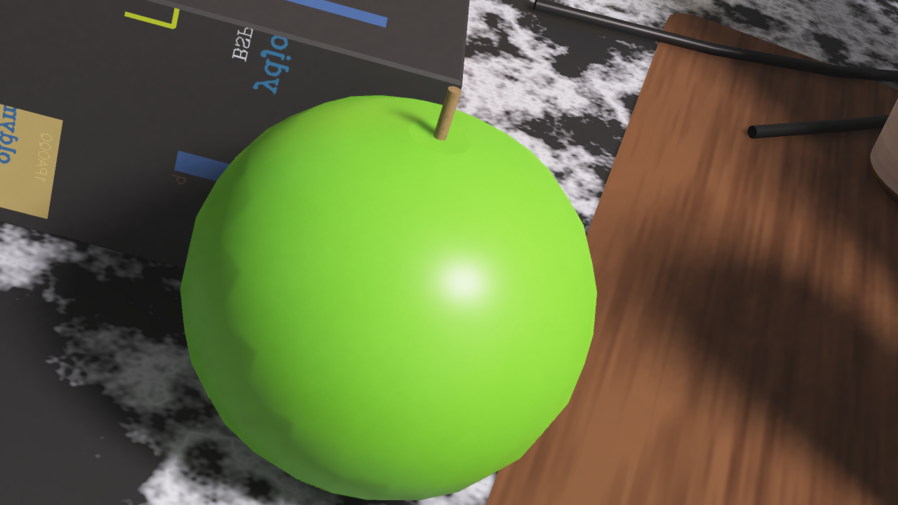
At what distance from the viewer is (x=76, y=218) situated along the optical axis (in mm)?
351

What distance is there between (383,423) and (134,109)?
0.347 ft

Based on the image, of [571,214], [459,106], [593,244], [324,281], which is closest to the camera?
[324,281]

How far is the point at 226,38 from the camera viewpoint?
324 mm

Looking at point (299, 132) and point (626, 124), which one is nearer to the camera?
point (299, 132)

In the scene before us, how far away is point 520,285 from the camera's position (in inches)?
10.74

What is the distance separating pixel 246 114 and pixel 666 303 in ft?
0.42

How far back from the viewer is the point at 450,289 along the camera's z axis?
10.48 inches

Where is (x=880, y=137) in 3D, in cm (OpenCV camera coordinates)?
(13.9, -3.7, 49.4)

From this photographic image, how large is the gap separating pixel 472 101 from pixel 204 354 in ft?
0.66

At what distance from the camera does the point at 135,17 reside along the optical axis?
0.32 meters

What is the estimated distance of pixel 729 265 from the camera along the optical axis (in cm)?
42.7

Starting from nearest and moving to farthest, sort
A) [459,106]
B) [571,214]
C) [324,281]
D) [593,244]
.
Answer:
[324,281] < [571,214] < [593,244] < [459,106]

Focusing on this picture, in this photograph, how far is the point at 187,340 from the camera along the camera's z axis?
0.970ft

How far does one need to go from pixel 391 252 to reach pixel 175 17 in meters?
0.09

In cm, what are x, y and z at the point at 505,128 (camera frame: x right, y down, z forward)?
(1.7, -3.7, 45.8)

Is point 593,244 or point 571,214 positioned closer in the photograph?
point 571,214

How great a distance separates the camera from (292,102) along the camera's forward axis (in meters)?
0.33

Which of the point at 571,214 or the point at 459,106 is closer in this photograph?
the point at 571,214

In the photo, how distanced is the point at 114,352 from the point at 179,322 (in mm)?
19

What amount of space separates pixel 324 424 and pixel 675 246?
0.18 meters

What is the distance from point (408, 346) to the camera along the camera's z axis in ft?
0.87

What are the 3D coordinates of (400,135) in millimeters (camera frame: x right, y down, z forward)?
(-9, -22, 282)
